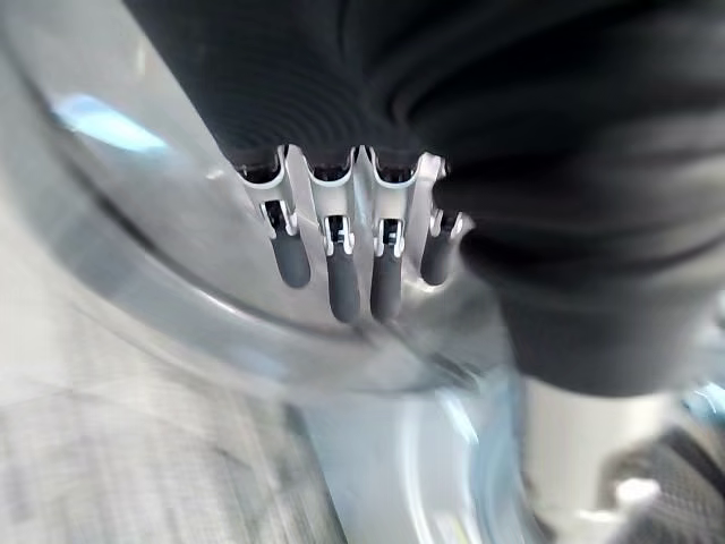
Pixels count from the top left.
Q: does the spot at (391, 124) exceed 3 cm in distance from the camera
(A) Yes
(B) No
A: A
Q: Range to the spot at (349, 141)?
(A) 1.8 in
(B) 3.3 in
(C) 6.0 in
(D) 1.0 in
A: B
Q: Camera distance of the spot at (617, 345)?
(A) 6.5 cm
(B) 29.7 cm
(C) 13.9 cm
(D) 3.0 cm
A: A
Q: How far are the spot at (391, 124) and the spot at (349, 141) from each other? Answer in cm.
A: 1.3 cm.
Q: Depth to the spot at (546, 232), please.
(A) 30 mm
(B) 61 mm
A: B
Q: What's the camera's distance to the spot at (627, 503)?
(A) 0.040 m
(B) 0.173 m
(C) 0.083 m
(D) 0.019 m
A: C
